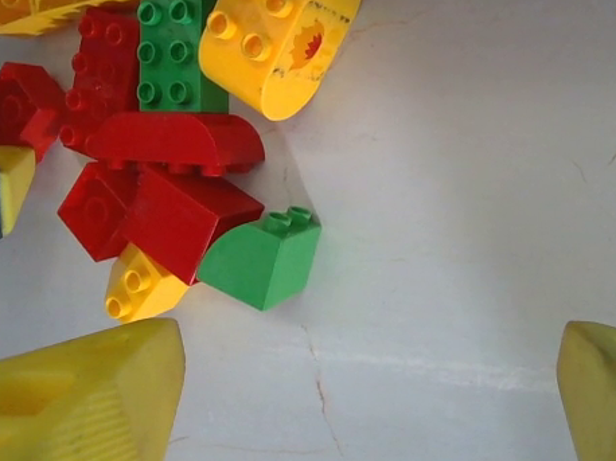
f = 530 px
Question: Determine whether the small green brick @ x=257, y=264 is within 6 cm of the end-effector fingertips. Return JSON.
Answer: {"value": false}

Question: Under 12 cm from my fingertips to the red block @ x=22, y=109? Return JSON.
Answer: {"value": false}

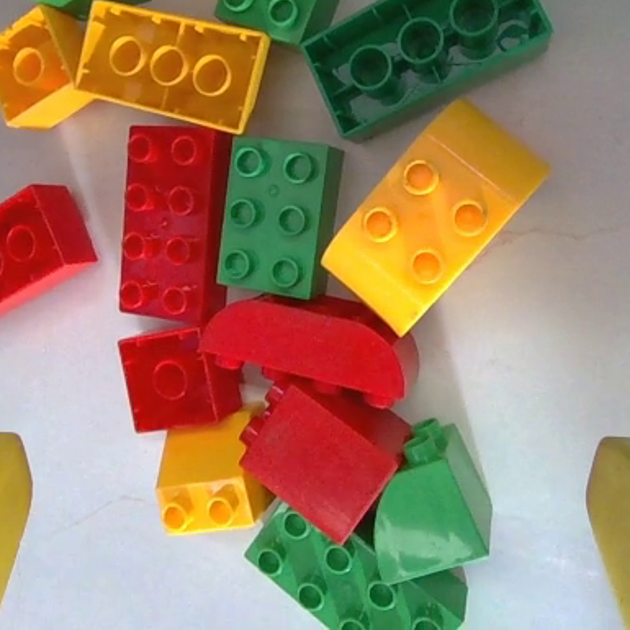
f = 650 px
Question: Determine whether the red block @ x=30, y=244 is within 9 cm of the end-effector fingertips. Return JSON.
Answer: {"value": false}

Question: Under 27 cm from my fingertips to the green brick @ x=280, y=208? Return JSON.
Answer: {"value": true}

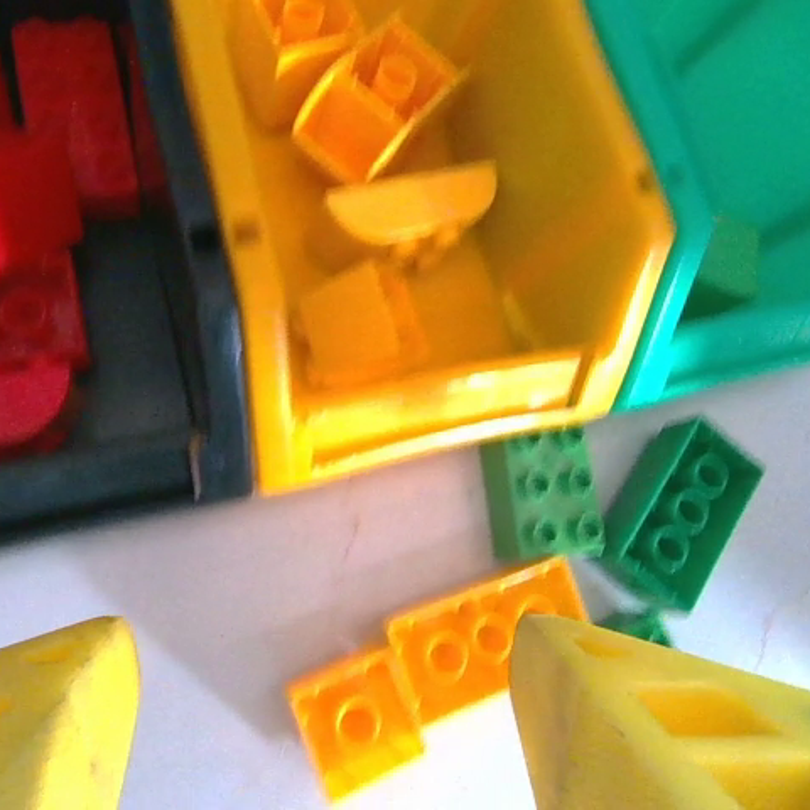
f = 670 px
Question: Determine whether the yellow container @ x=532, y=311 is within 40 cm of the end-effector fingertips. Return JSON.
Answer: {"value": true}

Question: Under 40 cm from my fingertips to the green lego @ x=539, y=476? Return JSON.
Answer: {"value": true}

